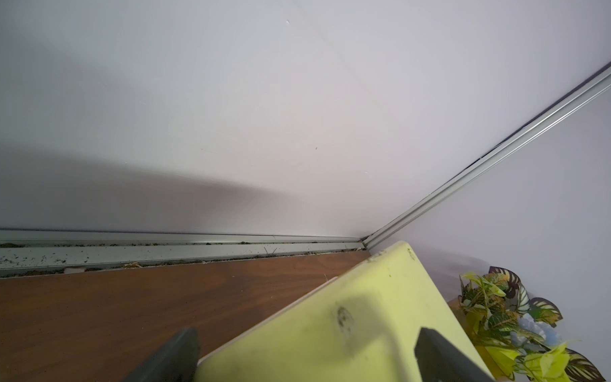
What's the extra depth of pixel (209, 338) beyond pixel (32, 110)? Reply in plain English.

I'd say 10.9 cm.

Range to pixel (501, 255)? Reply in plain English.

That's 57.0 cm.

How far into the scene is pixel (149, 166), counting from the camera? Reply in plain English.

21.9 cm.

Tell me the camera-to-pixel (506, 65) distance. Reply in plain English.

Estimated at 33.6 cm.

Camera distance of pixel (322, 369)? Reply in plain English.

8.1 cm or so.

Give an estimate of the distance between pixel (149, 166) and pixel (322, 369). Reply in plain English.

Looks like 22.6 cm.

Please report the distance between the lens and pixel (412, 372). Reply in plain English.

It's 10.8 cm away.

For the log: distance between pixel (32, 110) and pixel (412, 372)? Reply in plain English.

Around 27.2 cm, point to point.

